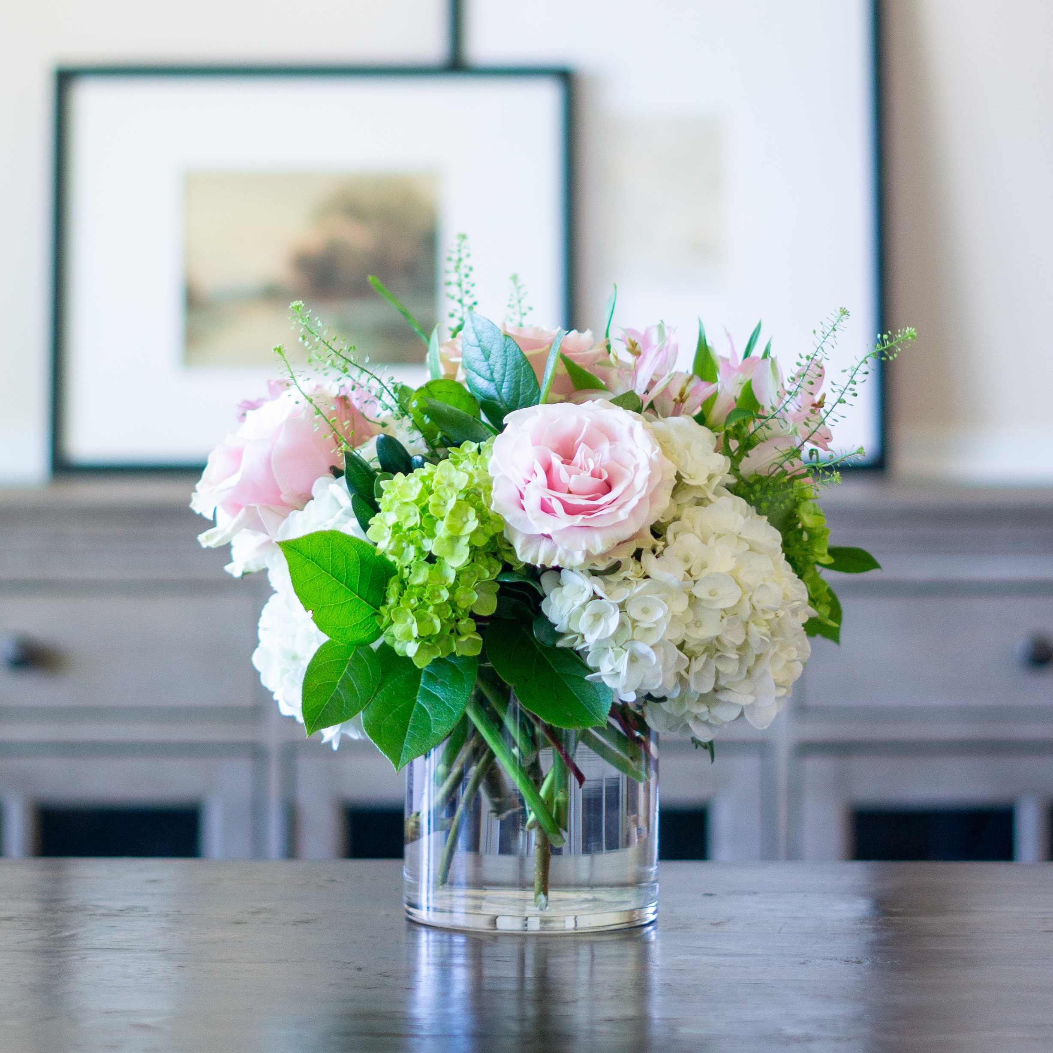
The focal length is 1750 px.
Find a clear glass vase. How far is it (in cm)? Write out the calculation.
Pixel: (532, 823)
Edges: (405, 832), (656, 815)
Apparent size = sqrt((656 - 405)**2 + (832 - 815)**2) = 252 px
Real size ~ 13.2 cm
Depth = focal length * real size / apparent size = 1750 * 13.2 / 252 = 91.7 cm
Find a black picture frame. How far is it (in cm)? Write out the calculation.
Pixel: (266, 74)
Edges: (55, 276), (569, 70)
Apparent size = sqrt((569 - 55)**2 + (276 - 70)**2) = 554 px
Real size ~ 53.3 cm
Depth = focal length * real size / apparent size = 1750 * 53.3 / 554 = 168.4 cm
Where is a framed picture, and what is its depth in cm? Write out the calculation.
Pixel: (280, 233)
Edges: (57, 313), (567, 127)
Apparent size = sqrt((567 - 57)**2 + (313 - 127)**2) = 543 px
Real size ~ 52.4 cm
Depth = focal length * real size / apparent size = 1750 * 52.4 / 543 = 168.9 cm
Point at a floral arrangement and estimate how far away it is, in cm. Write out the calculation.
Pixel: (534, 534)
Edges: (208, 544), (860, 550)
Apparent size = sqrt((860 - 208)**2 + (550 - 544)**2) = 652 px
Real size ~ 33.3 cm
Depth = focal length * real size / apparent size = 1750 * 33.3 / 652 = 89.4 cm
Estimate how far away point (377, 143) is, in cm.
169.1
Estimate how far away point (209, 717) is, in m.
1.445
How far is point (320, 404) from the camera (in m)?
0.933
